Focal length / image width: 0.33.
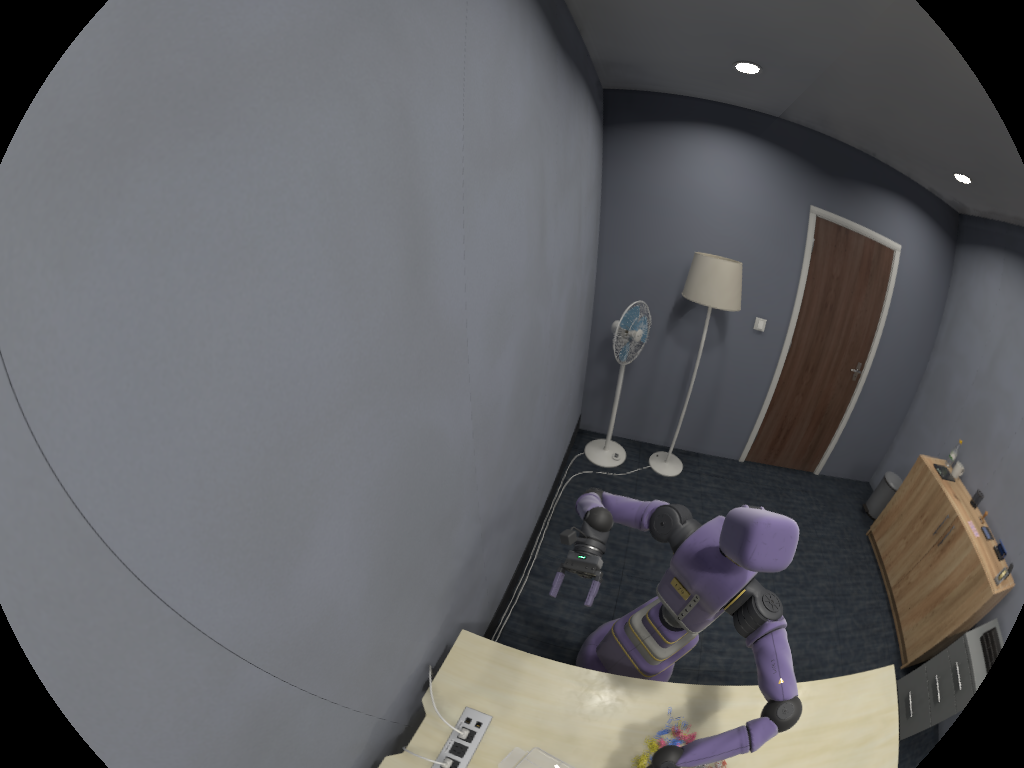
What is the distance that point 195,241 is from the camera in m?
0.149

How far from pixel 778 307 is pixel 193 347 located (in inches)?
102.91

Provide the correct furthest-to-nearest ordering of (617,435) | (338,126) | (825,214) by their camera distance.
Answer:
(617,435) > (825,214) > (338,126)

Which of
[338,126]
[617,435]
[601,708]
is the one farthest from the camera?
[617,435]

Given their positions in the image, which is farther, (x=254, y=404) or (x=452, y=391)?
(x=452, y=391)

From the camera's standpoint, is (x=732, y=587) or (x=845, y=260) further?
(x=845, y=260)

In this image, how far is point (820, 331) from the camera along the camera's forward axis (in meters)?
1.644

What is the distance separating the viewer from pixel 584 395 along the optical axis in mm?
2613

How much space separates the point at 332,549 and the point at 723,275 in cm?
196.3

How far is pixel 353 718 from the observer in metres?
0.361

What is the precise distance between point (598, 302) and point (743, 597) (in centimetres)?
203.1

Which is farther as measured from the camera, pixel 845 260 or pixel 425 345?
pixel 845 260

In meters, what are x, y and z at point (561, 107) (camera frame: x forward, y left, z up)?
(0.838, -0.163, 0.913)

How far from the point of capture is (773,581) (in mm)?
1334

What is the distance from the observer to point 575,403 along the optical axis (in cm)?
225.8

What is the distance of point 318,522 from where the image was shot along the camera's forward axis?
320 millimetres

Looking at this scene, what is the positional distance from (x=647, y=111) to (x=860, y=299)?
1961 millimetres

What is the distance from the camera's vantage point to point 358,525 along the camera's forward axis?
0.390 m

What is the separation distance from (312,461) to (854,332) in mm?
2989

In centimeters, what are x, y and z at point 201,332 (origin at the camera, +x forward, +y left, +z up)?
(17.3, 23.3, 3.9)

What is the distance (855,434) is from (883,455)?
22.11 inches

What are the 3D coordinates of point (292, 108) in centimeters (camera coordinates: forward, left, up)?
(17.7, 19.2, 24.1)

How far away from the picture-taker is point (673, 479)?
2.201m
